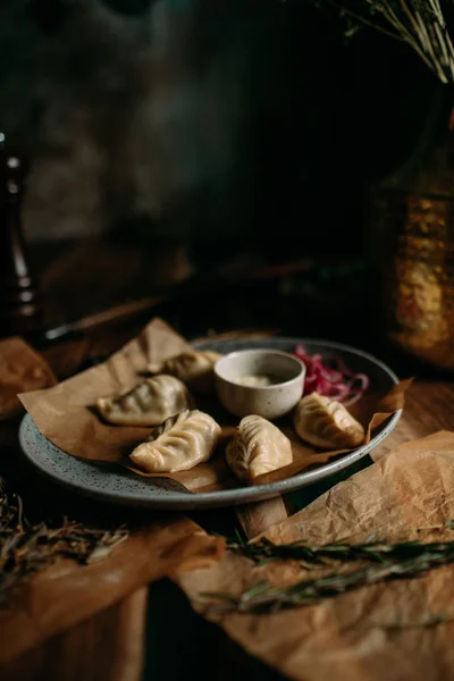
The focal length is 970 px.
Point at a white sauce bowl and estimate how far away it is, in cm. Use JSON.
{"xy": [259, 394], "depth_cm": 72.6}
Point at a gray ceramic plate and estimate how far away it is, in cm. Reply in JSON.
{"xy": [169, 488], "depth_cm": 65.3}
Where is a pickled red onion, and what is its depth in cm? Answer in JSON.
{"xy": [331, 378], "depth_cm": 80.2}
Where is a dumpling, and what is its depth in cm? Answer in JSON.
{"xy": [146, 402], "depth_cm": 74.4}
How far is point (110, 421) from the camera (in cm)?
73.4
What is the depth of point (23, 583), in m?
0.585
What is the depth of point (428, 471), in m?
0.675
